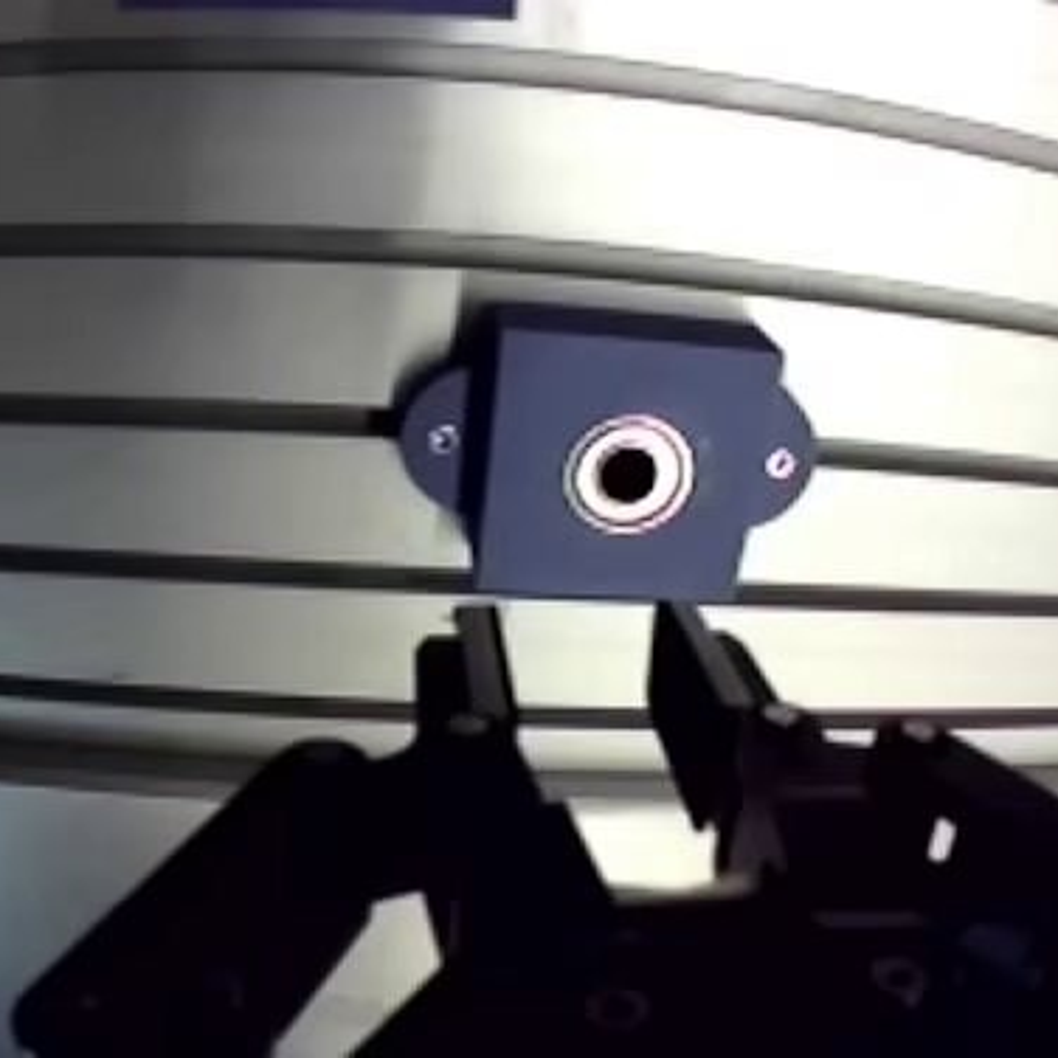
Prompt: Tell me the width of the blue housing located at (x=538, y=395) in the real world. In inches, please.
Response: approx. 3.1in

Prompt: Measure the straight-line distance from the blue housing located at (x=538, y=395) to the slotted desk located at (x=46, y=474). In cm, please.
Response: approx. 14.4cm

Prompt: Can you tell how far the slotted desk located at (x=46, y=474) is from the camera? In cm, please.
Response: approx. 30.7cm

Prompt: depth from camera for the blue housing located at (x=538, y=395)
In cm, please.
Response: approx. 26.8cm

